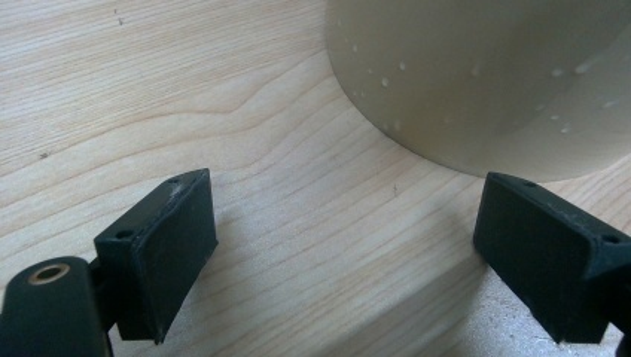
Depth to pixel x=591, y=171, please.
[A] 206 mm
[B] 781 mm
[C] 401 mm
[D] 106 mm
[D]
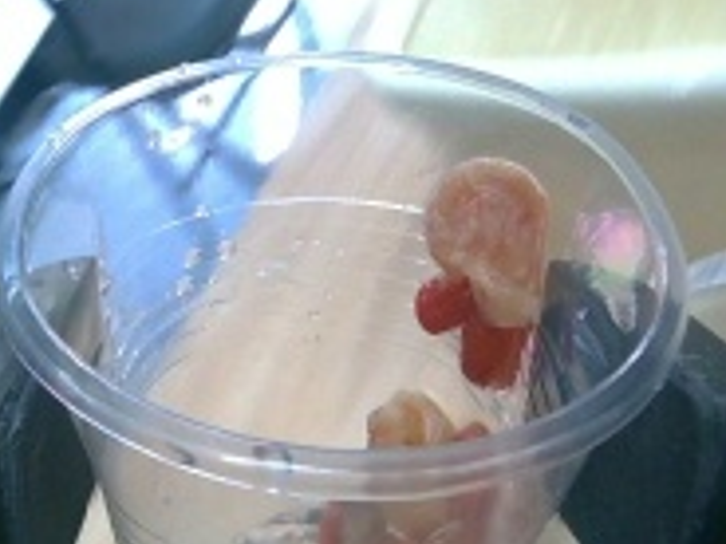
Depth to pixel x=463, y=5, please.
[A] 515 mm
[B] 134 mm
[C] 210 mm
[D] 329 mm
[D]
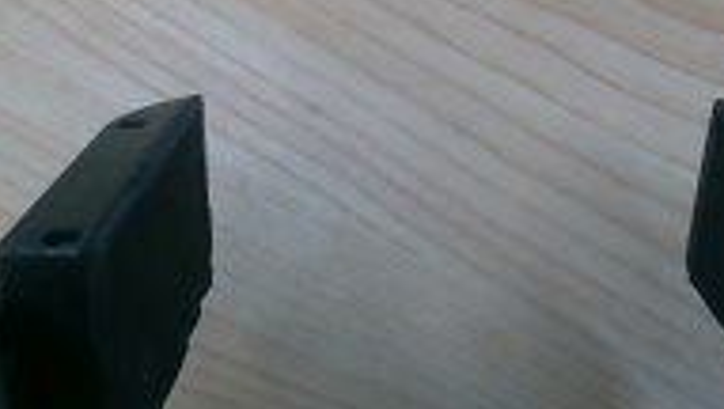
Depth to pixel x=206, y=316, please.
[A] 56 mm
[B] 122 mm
[B]
